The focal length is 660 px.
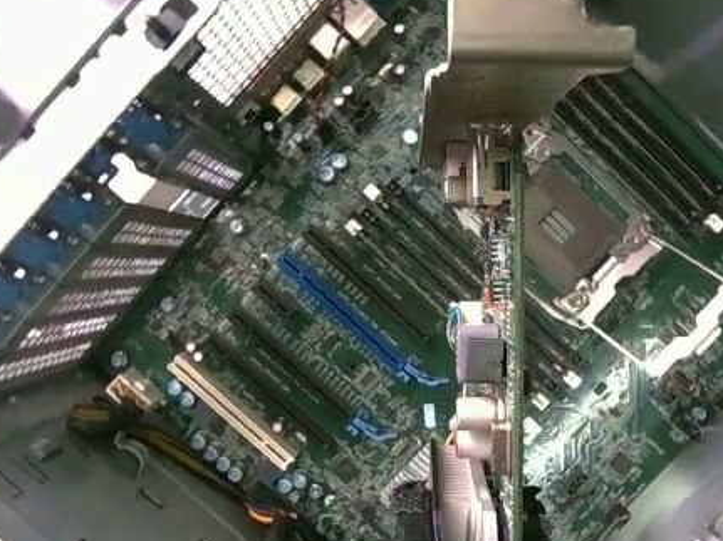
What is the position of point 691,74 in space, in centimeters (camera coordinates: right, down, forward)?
(16.5, -9.9, 32.1)

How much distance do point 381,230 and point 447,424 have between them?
11.5 cm

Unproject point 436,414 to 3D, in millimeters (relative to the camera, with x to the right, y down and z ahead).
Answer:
(43, 82, 368)

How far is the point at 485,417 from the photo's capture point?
0.130 m

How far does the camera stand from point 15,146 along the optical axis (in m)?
0.407

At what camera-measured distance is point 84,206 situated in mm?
262

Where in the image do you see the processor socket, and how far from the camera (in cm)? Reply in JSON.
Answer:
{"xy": [606, 250], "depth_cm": 35.8}

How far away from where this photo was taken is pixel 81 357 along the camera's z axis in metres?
0.373

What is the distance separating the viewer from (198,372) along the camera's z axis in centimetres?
36.6

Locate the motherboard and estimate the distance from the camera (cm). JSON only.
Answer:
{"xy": [279, 362], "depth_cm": 37.0}

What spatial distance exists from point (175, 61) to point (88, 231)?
8.0cm

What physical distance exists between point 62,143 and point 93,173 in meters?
0.037

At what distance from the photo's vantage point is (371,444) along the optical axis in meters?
0.371

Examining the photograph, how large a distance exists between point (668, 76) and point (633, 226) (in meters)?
0.081

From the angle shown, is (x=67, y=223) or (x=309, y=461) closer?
(x=67, y=223)

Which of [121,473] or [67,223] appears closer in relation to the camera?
[67,223]

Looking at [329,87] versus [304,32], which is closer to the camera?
[304,32]

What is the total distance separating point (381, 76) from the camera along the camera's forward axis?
36.8 cm

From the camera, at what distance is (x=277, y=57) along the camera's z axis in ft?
1.110

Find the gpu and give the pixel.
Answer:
[509,347]
